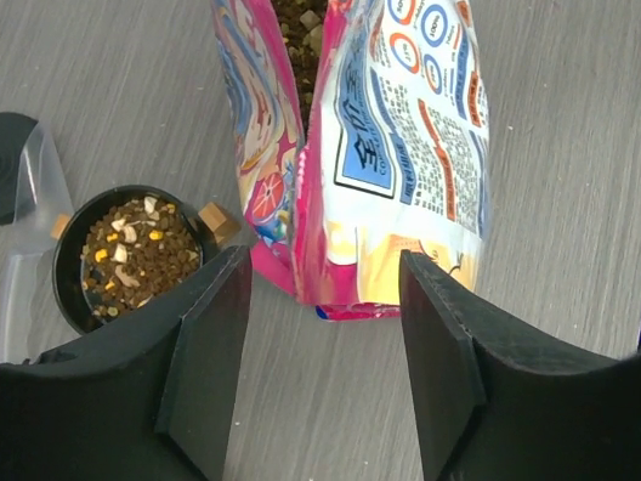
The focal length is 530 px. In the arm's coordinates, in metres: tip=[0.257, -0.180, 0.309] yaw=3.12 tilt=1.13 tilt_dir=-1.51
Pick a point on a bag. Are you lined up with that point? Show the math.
Bag: at (362, 194)
Going straight down, the gripper lands at: (340, 272)
Gap right in the image ≈ 0.007 m
Gap up in the image ≈ 0.029 m
Image right, in the arm's axes = (cos(yaw), sin(yaw)) = (cos(3.12), sin(3.12)) = (-1.000, 0.022)
Image up, in the arm's axes = (-sin(yaw), cos(yaw)) = (-0.022, -1.000)
Move = gap right × image right + gap up × image up = 0.007 × (-1.000, 0.022) + 0.029 × (-0.022, -1.000) = (-0.008, -0.029) m
New position = tip + move = (0.257, -0.180) + (-0.008, -0.029) = (0.249, -0.209) m
Distance to move = √((-0.008)² + (-0.029)²) = 0.030 m
Lined up (within 0.02 m)? 0.030 ≥ 0.02, so no
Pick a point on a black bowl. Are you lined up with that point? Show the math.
Black bowl: at (72, 300)
Going straight down, the gripper lands at: (340, 272)
Gap right in the image ≈ -0.251 m
Gap up in the image ≈ 0.002 m
Image right, in the arm's axes = (cos(yaw), sin(yaw)) = (cos(3.12), sin(3.12)) = (-1.000, 0.022)
Image up, in the arm's axes = (-sin(yaw), cos(yaw)) = (-0.022, -1.000)
Move = gap right × image right + gap up × image up = -0.251 × (-1.000, 0.022) + 0.002 × (-0.022, -1.000) = (0.251, -0.008) m
New position = tip + move = (0.257, -0.180) + (0.251, -0.008) = (0.508, -0.188) m
Distance to move = √(0.251² + (-0.008)²) = 0.251 m
Lined up (within 0.02 m)? 0.251 ≥ 0.02, so no
